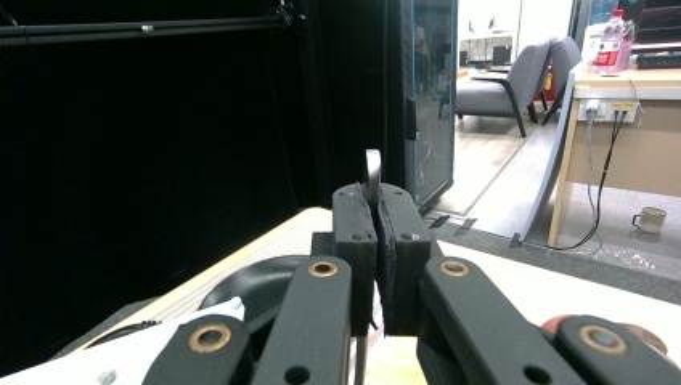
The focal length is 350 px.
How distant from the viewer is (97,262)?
1.016 m

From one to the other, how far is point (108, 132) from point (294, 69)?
78.5 centimetres

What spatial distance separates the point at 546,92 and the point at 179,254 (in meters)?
4.104

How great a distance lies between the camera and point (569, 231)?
166.8 centimetres

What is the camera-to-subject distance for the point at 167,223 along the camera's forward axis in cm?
117.1

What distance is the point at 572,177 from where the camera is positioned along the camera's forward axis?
1.425 m

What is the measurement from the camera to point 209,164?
1.259 metres

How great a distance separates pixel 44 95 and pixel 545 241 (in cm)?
193.0

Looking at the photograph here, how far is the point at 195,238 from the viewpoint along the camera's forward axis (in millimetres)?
1262

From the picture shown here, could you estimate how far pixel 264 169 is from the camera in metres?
1.470

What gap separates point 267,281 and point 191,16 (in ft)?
3.300

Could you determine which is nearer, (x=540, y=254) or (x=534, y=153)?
(x=540, y=254)

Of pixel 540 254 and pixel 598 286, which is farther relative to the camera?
pixel 540 254

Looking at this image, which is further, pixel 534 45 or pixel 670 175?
pixel 534 45

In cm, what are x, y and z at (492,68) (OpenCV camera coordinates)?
(201.9, -164.7, 455.3)

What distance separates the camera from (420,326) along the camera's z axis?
80 mm

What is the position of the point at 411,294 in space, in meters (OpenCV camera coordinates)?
(0.017, 0.023, 0.081)

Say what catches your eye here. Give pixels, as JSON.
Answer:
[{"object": "handle", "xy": [371, 170]}]
